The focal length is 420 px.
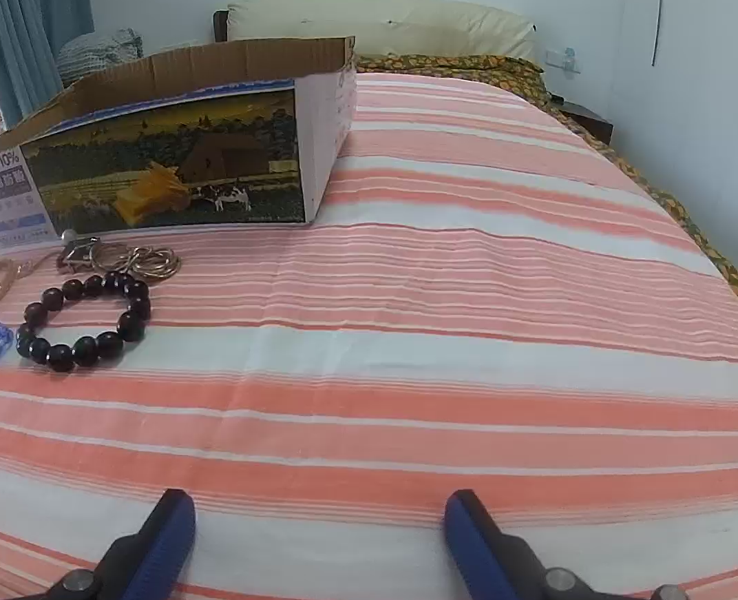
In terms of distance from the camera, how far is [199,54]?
1.094 feet

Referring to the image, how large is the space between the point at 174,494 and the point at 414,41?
7.763 feet

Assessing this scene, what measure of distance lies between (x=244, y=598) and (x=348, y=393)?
7.8 cm

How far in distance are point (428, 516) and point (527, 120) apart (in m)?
0.51

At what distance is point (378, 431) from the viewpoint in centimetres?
13.5

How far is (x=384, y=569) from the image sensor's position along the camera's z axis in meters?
0.10

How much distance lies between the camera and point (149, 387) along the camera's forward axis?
144 millimetres

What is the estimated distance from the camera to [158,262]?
0.675 ft

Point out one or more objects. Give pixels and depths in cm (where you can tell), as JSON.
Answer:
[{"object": "pillow", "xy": [381, 27], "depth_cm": 189.9}, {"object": "clasp", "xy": [126, 258], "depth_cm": 20.9}, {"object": "dark bead bracelet", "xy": [85, 320]}, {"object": "open cardboard box", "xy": [160, 172], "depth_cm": 21.4}]

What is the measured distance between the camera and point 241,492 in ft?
0.38

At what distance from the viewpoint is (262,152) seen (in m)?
0.21

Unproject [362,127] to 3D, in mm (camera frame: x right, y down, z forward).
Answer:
(-2, -170, 390)

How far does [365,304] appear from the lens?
18.5cm

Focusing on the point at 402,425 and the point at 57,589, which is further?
the point at 402,425

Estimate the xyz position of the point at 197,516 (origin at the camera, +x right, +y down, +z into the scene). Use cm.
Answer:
(-5.1, 6.4, 10.6)

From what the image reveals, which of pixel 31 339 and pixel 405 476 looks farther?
pixel 31 339

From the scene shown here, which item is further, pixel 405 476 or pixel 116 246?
pixel 116 246

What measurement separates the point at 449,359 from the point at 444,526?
0.07 meters
